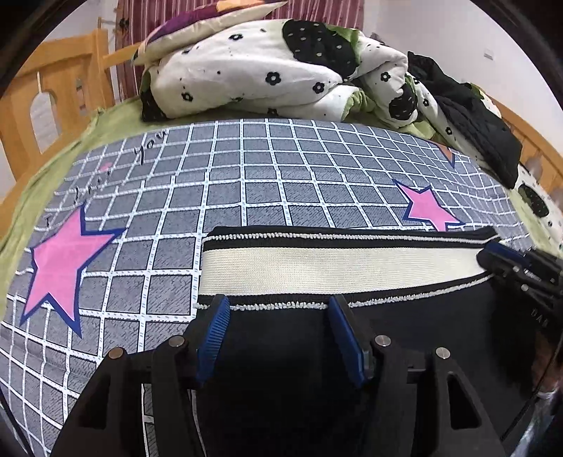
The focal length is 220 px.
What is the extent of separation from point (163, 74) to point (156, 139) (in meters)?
0.167

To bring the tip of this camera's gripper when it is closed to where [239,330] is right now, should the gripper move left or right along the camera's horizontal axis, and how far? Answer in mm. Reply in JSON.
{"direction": "left", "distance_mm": 21}

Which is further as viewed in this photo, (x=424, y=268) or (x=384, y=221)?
(x=384, y=221)

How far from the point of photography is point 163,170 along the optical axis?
0.817 feet

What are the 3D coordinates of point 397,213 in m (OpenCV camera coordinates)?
(0.145, -0.036, 0.231)

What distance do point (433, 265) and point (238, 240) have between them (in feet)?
0.493

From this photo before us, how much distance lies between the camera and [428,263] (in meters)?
0.140

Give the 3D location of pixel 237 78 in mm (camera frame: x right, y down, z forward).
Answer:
(-70, -286, 288)

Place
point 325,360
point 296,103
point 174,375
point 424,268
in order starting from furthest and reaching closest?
point 296,103, point 424,268, point 325,360, point 174,375

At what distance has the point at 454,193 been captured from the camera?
287mm

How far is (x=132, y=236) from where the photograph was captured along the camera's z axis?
0.179 m

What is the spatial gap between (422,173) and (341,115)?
7.44 inches

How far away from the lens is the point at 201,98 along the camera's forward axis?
12.76 inches

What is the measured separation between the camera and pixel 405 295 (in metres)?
0.126

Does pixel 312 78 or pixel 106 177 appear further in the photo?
pixel 312 78

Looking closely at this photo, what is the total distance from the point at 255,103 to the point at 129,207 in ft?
1.010

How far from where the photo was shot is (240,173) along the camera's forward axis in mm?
249

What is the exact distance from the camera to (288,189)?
0.237 meters

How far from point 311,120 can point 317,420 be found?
1.370 feet

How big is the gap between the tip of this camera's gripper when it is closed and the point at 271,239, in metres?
0.038

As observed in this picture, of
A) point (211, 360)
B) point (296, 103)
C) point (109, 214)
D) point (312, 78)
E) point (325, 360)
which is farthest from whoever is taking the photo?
point (296, 103)

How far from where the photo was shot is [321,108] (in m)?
0.358

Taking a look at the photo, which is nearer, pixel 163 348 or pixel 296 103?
pixel 163 348

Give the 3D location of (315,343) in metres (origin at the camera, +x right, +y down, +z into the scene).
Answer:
(0.020, 0.055, 0.108)

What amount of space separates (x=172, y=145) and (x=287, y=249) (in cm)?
27.6

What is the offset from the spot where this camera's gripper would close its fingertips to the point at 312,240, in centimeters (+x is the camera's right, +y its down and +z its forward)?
(2.3, -3.6, 0.9)

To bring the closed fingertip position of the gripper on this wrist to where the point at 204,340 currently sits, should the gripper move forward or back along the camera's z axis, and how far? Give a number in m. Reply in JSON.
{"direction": "back", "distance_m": 0.054}
